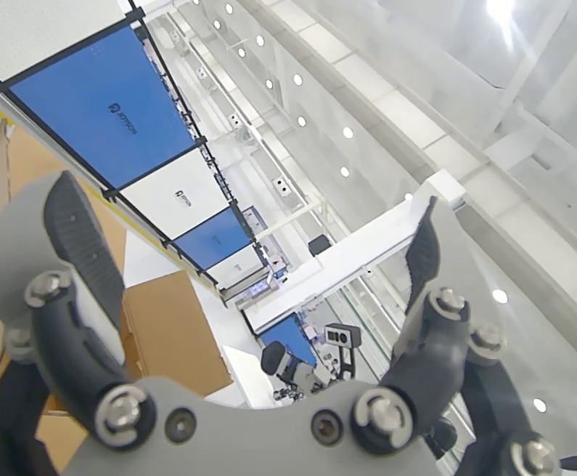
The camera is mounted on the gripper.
the point at [138, 214] depth from viewpoint	12.5 ft.
the point at [337, 269] depth from viewpoint	22.5 ft.
the point at [1, 98] depth from viewpoint	6.6 ft.
the point at [196, 135] depth from viewpoint	10.7 ft.
the point at [142, 235] depth from viewpoint	12.9 ft.
